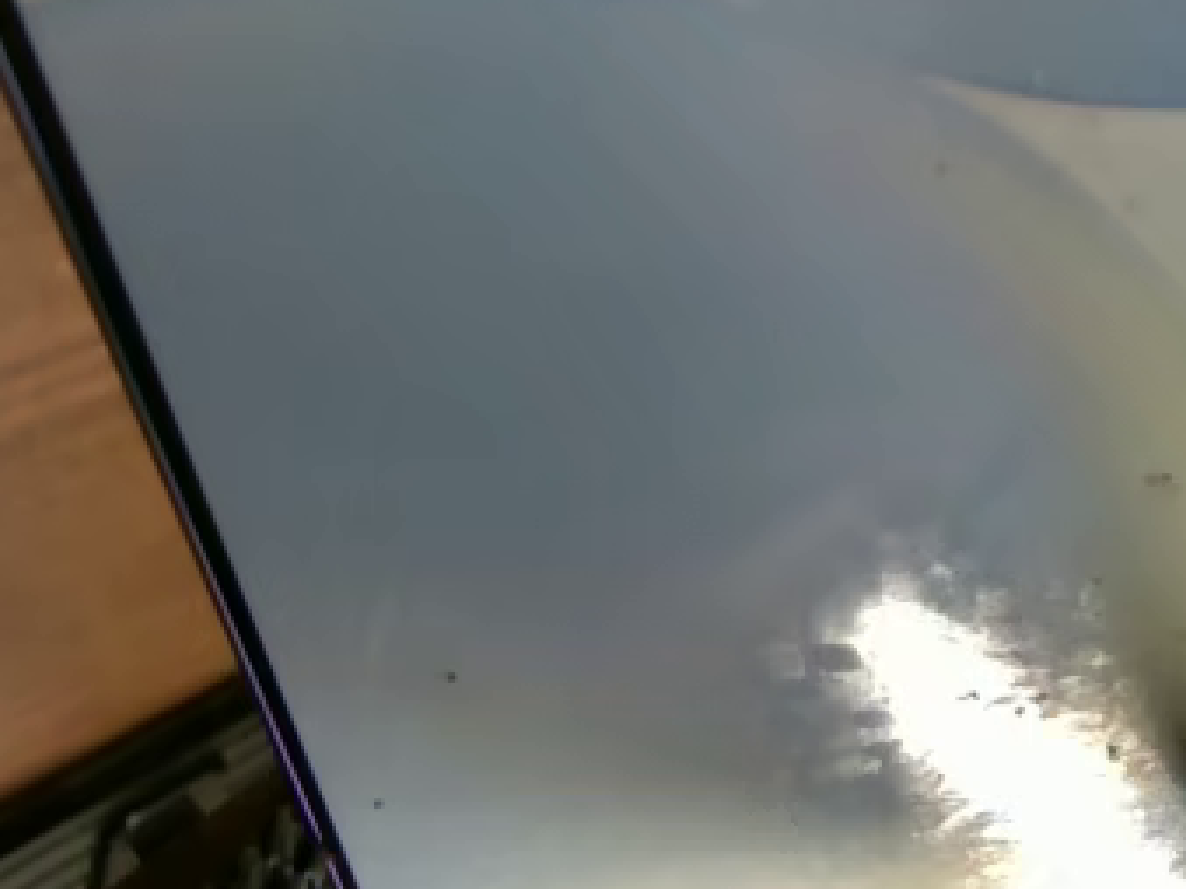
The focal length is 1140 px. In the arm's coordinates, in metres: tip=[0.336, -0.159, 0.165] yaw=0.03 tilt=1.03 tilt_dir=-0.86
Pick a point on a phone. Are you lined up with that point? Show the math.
Phone: pixel (823, 218)
Going straight down, the gripper lands at: (733, 820)
Offset right in the image ≈ 0.023 m
Offset up in the image ≈ 0.048 m
Image right, in the arm's axes = (cos(yaw), sin(yaw)) = (cos(0.03), sin(0.03)) = (1.000, 0.030)
Image up, in the arm's axes = (-sin(yaw), cos(yaw)) = (-0.030, 1.000)
Move = offset right × image right + offset up × image up = 0.023 × (1.000, 0.030) + 0.048 × (-0.030, 1.000) = (0.022, 0.049) m
Target = tip + move = (0.336, -0.159) + (0.022, 0.049) = (0.358, -0.110) m
Length of the move = √(0.022² + 0.049²) = 0.054 m
Lined up (within 0.02 m)? 0.054 ≥ 0.02, so no
